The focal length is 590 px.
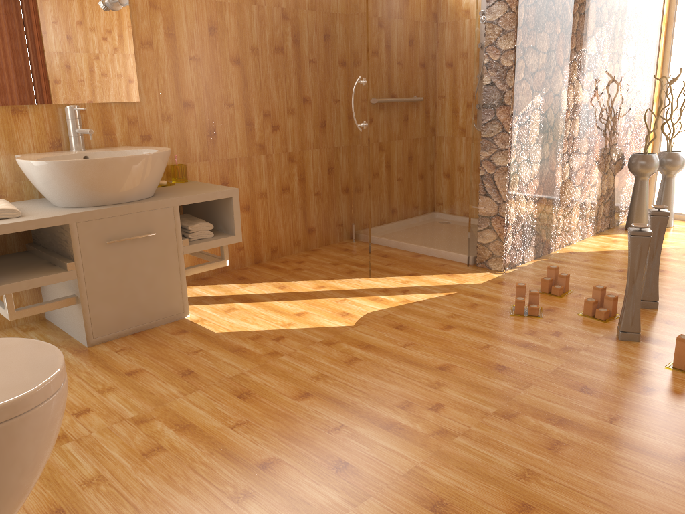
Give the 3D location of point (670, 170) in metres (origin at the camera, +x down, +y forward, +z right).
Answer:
(-0.62, 4.21, 2.33)

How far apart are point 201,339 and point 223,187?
80 centimetres

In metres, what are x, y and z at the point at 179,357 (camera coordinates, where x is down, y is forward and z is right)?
(0.40, 2.37, -0.65)

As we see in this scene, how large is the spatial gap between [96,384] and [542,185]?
2.58m

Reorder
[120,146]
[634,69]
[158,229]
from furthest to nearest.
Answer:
[634,69], [120,146], [158,229]

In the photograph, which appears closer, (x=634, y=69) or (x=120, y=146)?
(x=120, y=146)

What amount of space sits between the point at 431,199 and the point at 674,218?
6.13 feet

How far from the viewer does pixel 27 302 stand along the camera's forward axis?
276 cm

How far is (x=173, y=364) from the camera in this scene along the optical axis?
2.31 metres

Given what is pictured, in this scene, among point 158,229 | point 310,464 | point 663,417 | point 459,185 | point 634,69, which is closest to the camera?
point 310,464

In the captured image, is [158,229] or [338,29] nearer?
[158,229]

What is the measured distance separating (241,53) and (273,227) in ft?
3.39

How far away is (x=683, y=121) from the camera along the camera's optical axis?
14.6 feet

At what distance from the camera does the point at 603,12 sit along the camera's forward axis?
11.8 feet

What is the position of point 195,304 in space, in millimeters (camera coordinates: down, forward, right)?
(237, 2977, -737)

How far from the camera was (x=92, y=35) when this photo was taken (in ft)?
9.02

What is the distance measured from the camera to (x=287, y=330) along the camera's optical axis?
2614 millimetres

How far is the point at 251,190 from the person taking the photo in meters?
3.54

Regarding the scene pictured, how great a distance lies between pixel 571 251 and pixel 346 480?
8.80ft

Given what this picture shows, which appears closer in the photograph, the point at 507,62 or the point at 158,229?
the point at 158,229

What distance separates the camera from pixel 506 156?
3.16 meters

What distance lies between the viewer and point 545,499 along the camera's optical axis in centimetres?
150

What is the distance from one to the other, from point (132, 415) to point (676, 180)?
4316 millimetres
